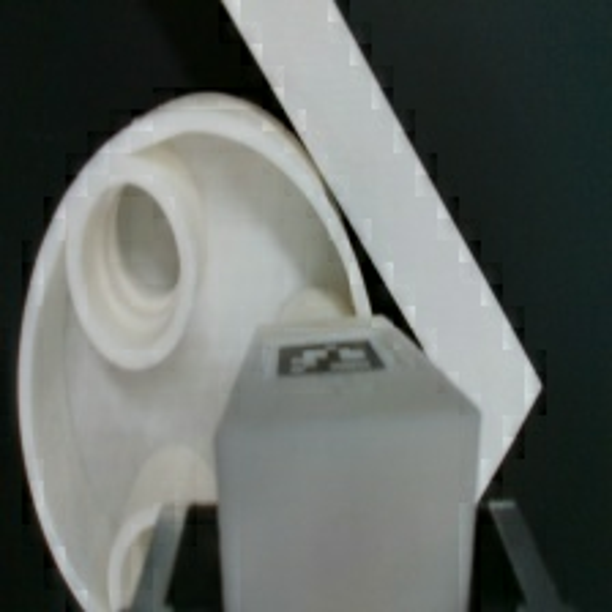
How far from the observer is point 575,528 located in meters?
0.167

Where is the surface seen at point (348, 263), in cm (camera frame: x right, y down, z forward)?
(1.1, -0.6, 12.0)

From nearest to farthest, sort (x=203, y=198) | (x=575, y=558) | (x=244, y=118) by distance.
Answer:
(x=244, y=118) → (x=203, y=198) → (x=575, y=558)

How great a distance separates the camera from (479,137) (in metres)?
0.148

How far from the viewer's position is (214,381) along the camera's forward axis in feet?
0.479

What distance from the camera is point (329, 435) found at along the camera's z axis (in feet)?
0.203

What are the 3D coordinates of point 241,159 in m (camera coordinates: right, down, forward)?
(-0.021, -0.024, 0.132)

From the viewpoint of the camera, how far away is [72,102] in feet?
0.463

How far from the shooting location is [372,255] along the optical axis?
122mm

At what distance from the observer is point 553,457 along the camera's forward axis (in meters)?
0.164

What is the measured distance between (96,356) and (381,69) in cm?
10.7

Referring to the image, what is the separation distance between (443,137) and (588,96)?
5.0 cm

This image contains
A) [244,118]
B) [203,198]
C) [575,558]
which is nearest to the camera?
[244,118]

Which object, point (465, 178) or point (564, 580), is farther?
point (564, 580)

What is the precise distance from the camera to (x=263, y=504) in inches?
2.46

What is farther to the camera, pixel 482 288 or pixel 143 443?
pixel 143 443

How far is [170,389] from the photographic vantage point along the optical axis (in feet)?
0.478

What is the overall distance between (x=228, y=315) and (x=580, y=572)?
0.485 feet

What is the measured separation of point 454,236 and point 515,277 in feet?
0.151

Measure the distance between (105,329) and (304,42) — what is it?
2.87 inches

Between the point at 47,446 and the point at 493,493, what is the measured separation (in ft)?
0.498

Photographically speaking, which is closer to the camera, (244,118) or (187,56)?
(244,118)

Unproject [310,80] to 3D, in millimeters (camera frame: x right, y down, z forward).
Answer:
(0, -33, 115)
